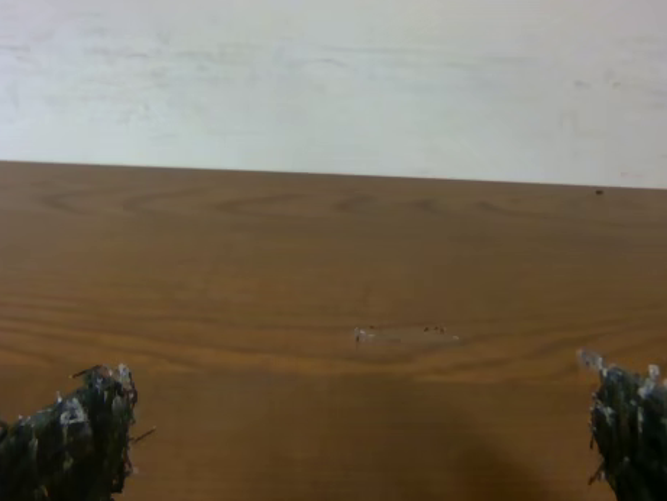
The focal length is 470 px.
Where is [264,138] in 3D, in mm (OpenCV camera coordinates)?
(-87, -141, 592)

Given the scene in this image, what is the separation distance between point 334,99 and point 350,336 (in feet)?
1.06

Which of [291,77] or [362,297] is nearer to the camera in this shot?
[362,297]

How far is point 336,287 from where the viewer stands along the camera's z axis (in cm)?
40.8

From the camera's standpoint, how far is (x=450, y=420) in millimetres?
292

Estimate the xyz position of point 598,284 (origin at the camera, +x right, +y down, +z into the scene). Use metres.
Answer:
(0.242, 0.031, 0.418)

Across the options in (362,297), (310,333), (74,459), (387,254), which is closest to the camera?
(74,459)

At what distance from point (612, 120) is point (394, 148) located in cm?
26.8

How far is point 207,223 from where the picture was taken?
495mm

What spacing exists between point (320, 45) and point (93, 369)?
40.6 cm

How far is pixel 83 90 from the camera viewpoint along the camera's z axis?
1.885ft

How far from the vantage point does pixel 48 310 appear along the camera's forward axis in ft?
1.22

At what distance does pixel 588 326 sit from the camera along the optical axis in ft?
1.21

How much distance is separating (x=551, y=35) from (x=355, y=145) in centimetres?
25.5

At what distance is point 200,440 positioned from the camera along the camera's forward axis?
27.8 cm

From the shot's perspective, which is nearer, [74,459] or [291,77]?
[74,459]

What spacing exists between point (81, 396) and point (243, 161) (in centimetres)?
54.8

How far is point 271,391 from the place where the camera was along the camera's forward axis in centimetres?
30.9

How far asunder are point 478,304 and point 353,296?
10.5cm

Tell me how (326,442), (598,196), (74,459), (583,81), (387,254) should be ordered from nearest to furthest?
(74,459) < (326,442) < (387,254) < (583,81) < (598,196)

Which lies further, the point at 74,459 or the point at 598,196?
the point at 598,196

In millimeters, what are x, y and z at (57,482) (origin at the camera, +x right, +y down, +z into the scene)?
(-46, 38, 79)

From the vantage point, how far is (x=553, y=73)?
0.53 m
